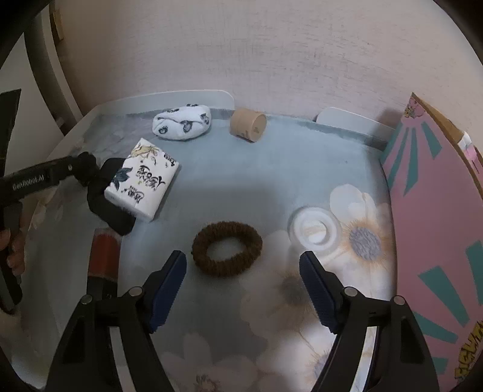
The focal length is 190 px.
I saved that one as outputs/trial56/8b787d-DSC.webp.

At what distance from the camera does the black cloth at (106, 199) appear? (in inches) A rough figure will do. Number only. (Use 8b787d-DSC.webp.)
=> 5
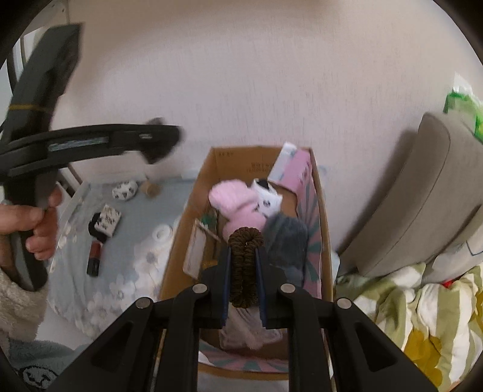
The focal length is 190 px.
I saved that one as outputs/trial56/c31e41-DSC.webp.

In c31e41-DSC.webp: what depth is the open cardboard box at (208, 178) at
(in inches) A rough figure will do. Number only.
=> 11
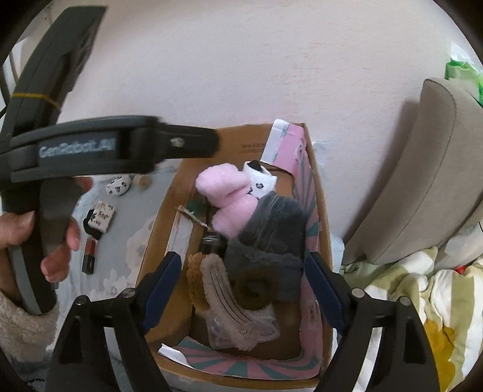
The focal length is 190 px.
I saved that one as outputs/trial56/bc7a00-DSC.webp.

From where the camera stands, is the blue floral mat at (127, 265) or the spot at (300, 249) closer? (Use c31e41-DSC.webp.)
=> spot at (300, 249)
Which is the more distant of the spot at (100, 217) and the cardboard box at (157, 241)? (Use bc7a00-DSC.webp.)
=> spot at (100, 217)
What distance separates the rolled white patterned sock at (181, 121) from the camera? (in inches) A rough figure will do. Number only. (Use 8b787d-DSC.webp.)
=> 7
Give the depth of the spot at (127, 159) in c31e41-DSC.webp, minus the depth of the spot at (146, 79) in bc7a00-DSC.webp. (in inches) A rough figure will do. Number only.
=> 6
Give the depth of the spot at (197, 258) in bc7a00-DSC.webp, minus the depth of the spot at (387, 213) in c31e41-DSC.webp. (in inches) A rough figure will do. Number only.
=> -4
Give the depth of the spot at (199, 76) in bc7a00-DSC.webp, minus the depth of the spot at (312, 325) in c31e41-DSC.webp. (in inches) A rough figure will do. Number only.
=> 7
